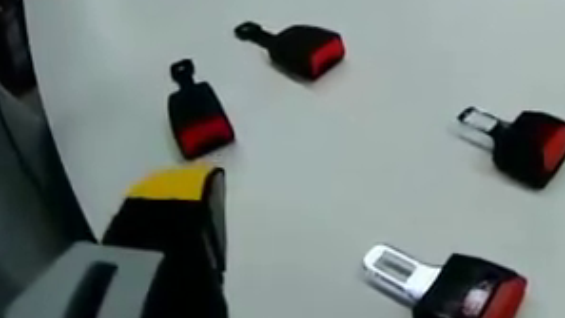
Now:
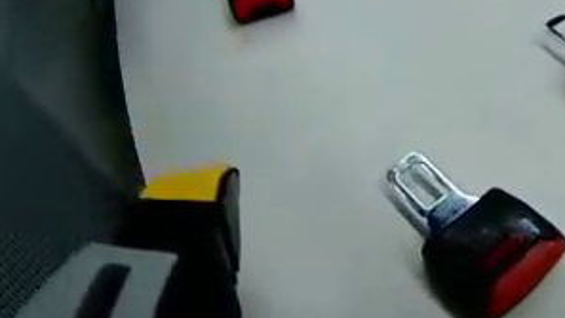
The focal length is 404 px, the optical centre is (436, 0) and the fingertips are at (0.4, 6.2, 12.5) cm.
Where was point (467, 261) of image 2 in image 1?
[451, 315]
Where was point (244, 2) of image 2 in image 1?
[189, 139]
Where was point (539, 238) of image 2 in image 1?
[502, 282]
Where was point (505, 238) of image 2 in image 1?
[476, 289]
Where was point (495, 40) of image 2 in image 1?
[417, 139]
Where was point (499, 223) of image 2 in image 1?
[467, 279]
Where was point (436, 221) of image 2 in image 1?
[414, 292]
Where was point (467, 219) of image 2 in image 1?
[439, 284]
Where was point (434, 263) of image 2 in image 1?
out of view
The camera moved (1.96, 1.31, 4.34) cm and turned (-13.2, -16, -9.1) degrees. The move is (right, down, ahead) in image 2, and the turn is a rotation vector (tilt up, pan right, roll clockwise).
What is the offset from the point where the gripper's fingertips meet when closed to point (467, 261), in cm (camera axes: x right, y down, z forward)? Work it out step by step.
Match in image 1: (451, 315)
Lens distortion: too large to triangulate
Depth ≈ 13.0 cm
Right of the camera ≈ 1.1 cm
Down from the camera ≈ 9.9 cm
From the fingertips = (right, down, depth) - fingertips = (1.1, 9.9, 13.0) - (0.4, 6.2, 12.5) = (0.7, 3.7, 0.5) cm
Would the fingertips close on that exact spot? no
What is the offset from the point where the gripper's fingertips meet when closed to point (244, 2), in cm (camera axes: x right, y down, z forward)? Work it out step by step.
Match in image 1: (189, 139)
Lens distortion: too large to triangulate
Depth ≈ 27.1 cm
Right of the camera ≈ -14.0 cm
Down from the camera ≈ 0.2 cm
From the fingertips = (right, down, depth) - fingertips = (-14.0, 0.2, 27.1) - (0.4, 6.2, 12.5) = (-14.4, -6.0, 14.6) cm
Would the fingertips close on that exact spot? no
